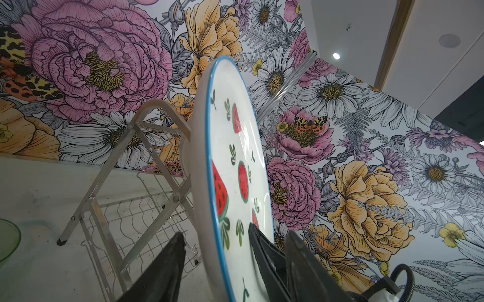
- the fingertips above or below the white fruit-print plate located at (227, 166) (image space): below
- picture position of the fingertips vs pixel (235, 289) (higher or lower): higher
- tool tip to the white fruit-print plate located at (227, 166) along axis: 5.6 centimeters
